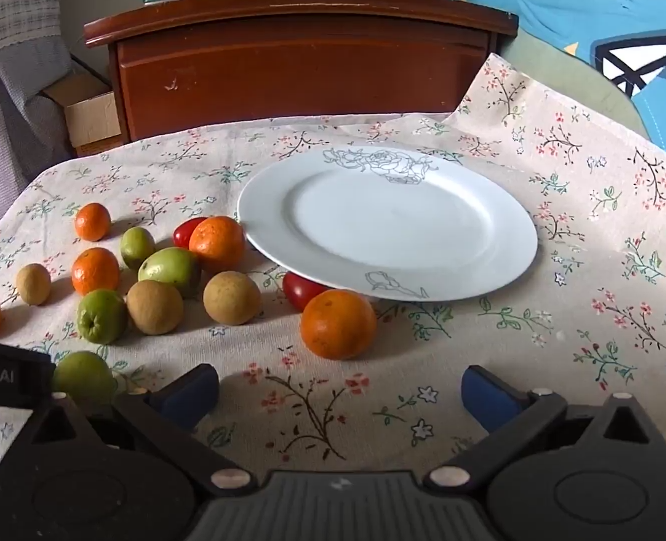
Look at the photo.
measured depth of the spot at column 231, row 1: 29 centimeters
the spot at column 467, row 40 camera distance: 36 centimeters
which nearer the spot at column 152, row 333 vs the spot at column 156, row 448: the spot at column 156, row 448
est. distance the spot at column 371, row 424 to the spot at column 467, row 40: 43 centimeters
